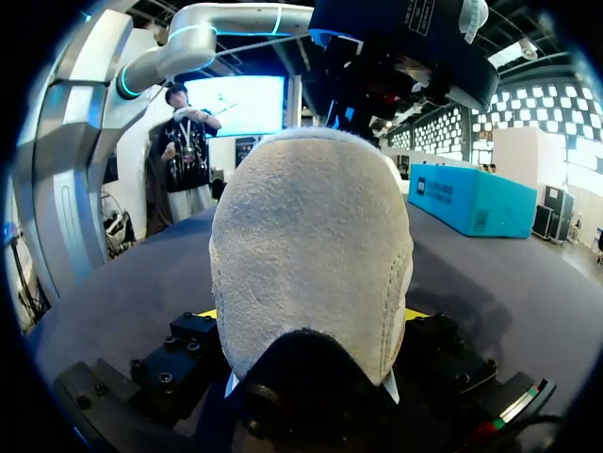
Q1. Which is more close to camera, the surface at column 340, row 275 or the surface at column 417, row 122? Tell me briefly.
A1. The surface at column 340, row 275, by the look of it.

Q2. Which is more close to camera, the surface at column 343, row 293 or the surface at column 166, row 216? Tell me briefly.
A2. The surface at column 343, row 293, by the look of it.

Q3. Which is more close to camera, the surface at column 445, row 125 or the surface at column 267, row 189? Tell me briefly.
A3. The surface at column 267, row 189, by the look of it.

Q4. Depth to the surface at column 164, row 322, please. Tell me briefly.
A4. Around 4.7 inches.

